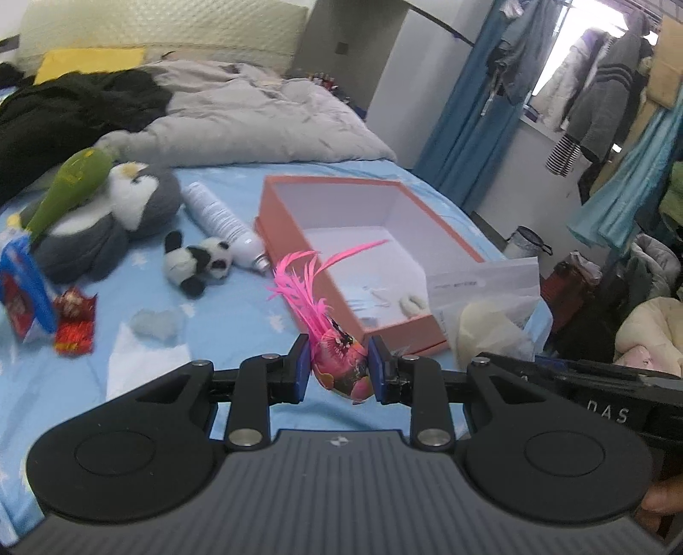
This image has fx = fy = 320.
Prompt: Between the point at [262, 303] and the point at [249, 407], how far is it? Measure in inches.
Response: Looks like 15.7 in.

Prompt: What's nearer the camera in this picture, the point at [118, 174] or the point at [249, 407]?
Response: The point at [249, 407] is closer to the camera.

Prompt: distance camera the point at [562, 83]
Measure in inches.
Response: Looks like 43.8 in.

